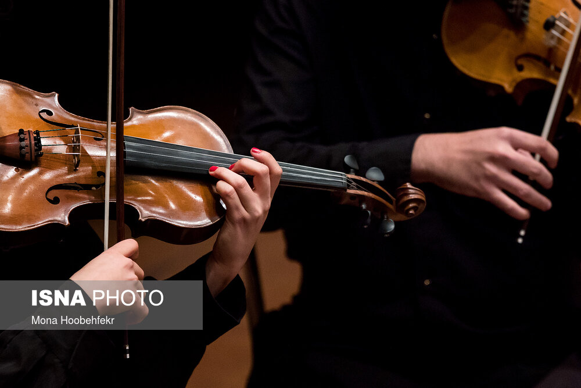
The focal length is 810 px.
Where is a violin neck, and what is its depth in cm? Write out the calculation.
Location: (219, 159)
Opposite edges: (125, 150), (346, 181)
Size in the image = sqrt((346 - 125)^2 + (181 - 150)^2) = 223 px
Physical size ≈ 25.6 cm
Depth = focal length * physical size / size in the image = 810 * 25.6 / 223 = 93.0 cm
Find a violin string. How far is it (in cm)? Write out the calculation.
Location: (226, 159)
Opposite edges: (40, 131), (363, 189)
Size in the image = sqrt((363 - 40)^2 + (189 - 131)^2) = 328 px
Physical size ≈ 40.1 cm
Depth = focal length * physical size / size in the image = 810 * 40.1 / 328 = 99.0 cm
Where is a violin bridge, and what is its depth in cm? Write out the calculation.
Location: (76, 148)
Opposite edges: (76, 170), (77, 124)
Size in the image = sqrt((77 - 76)^2 + (170 - 124)^2) = 46 px
Physical size ≈ 5.1 cm
Depth = focal length * physical size / size in the image = 810 * 5.1 / 46 = 89.8 cm
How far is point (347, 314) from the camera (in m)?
1.209
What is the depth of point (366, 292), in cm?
121.0
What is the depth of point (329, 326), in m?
1.188
